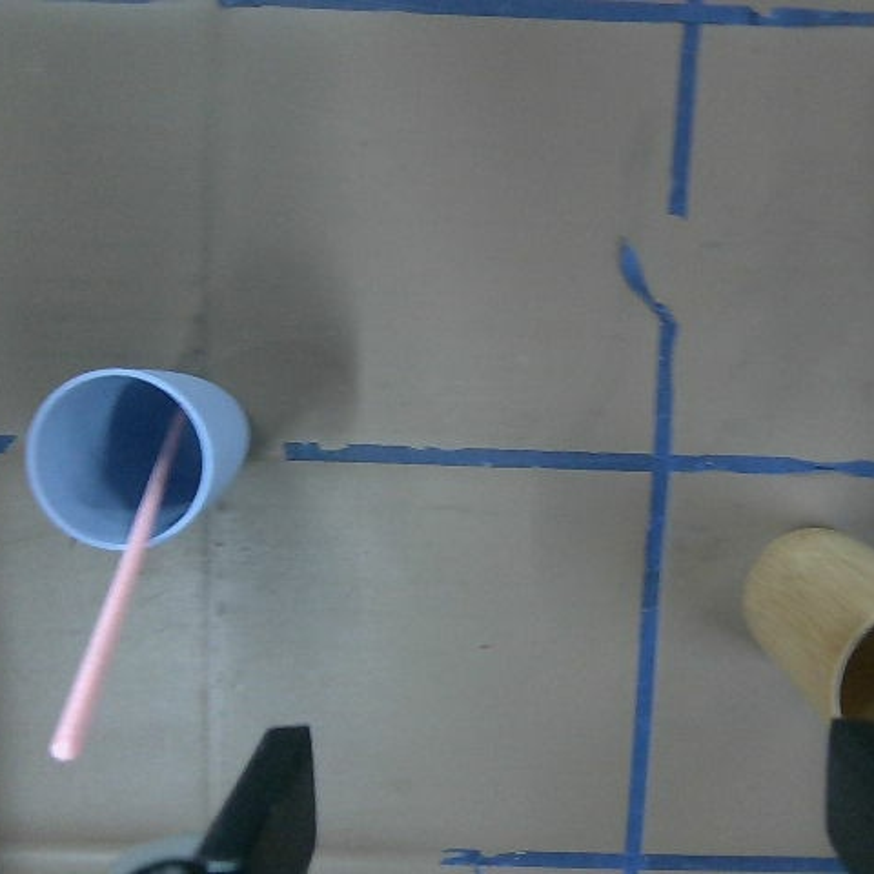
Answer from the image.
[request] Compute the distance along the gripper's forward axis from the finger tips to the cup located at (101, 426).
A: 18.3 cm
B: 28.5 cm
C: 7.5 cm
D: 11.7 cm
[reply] B
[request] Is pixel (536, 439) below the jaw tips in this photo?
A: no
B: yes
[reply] A
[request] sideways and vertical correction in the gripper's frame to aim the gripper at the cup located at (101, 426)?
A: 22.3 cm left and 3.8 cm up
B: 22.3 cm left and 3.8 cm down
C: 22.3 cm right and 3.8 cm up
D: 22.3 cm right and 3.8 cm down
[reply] A
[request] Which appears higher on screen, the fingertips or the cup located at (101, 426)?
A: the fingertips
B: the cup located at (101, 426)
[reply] B
